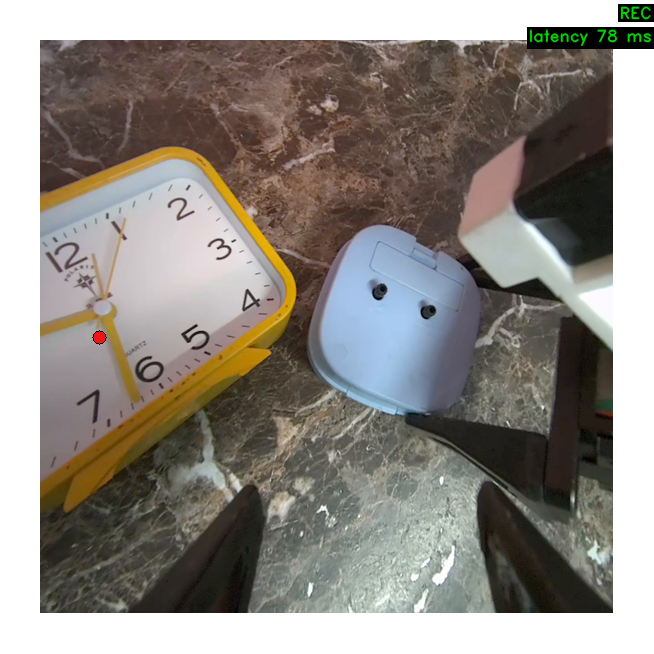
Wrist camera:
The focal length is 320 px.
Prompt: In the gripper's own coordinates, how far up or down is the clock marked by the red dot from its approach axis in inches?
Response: Up by 0.7 in.

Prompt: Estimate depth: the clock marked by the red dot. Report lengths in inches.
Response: 5.4 in.

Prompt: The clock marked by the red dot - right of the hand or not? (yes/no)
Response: No.

